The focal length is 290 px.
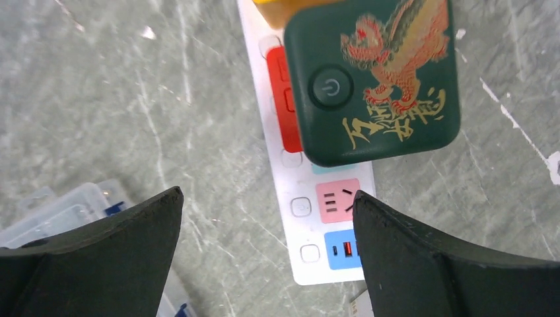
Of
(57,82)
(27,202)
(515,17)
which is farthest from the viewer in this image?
(27,202)

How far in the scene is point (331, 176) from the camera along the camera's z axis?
225 millimetres

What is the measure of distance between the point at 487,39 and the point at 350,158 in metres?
0.197

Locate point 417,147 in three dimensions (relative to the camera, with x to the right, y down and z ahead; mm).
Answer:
(49, -4, 100)

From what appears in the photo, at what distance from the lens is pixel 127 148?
27.9 cm

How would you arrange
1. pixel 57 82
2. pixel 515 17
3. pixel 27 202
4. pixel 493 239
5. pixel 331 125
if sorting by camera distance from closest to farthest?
pixel 331 125
pixel 515 17
pixel 493 239
pixel 57 82
pixel 27 202

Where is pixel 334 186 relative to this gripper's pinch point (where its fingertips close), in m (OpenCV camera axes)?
(0.050, 0.003, 0.076)

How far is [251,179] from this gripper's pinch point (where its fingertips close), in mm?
119

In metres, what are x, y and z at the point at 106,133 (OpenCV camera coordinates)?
(-0.170, -0.026, 0.280)

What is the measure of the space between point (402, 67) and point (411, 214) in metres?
0.191

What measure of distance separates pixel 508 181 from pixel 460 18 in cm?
13.7

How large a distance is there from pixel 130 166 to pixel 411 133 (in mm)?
268

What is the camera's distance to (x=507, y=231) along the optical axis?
0.242m

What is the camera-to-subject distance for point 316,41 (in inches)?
3.71

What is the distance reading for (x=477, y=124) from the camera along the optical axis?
228 millimetres

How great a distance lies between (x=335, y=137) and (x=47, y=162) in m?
0.329

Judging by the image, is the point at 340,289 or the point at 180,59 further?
the point at 340,289

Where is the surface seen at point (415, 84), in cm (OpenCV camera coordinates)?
(4.6, -2.5, 9.5)

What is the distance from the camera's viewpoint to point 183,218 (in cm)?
28.6

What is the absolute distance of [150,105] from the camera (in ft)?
0.875

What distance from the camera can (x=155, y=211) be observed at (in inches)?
4.47

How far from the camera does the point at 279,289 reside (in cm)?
28.6

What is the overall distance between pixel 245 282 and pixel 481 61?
0.942 feet

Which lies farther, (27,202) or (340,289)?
(27,202)

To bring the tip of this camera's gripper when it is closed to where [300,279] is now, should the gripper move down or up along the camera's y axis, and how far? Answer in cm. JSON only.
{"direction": "down", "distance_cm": 8.6}

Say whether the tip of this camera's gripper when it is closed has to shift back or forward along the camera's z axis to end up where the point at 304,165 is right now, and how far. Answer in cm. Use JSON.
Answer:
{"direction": "forward", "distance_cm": 7.6}

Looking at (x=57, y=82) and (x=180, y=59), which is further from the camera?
(x=57, y=82)
